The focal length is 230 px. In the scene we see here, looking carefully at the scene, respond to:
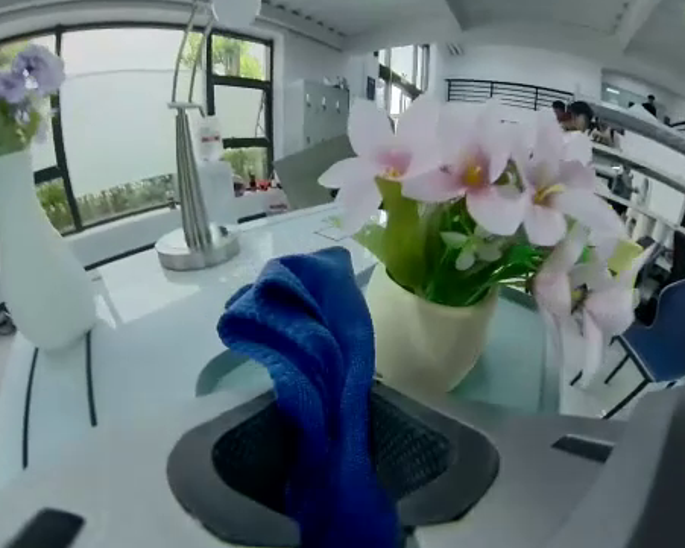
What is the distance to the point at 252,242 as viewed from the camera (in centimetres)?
41.3

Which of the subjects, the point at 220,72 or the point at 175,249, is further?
the point at 220,72

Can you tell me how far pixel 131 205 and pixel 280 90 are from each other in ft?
7.87

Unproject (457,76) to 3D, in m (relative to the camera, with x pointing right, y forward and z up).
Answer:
(4.009, 5.806, 6.594)

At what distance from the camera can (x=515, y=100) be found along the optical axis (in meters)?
5.16

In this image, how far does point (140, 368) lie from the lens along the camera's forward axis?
0.15m

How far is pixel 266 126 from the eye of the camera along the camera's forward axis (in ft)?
9.22

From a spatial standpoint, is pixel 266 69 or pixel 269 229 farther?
pixel 266 69

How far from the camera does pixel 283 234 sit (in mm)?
451

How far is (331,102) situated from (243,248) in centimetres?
321.0

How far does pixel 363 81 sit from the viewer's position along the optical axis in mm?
3498

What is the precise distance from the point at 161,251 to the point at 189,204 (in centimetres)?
8.6

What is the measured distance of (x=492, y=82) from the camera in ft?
17.41

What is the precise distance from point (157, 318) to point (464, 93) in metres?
9.52

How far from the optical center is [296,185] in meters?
2.40

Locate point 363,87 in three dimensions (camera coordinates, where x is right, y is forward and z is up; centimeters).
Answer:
(44.6, 355.8, 350.2)

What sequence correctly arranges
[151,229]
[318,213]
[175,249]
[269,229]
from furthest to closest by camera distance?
1. [151,229]
2. [318,213]
3. [269,229]
4. [175,249]
